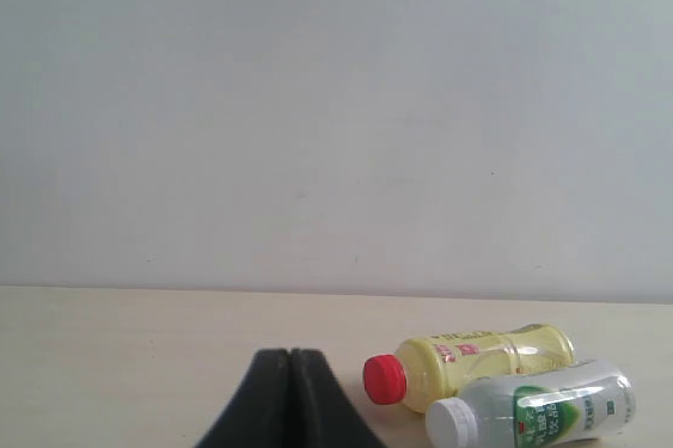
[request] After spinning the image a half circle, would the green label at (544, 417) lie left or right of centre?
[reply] left
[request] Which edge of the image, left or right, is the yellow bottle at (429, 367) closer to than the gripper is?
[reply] right
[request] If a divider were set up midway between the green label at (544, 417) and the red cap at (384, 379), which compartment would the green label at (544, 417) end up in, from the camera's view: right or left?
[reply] right
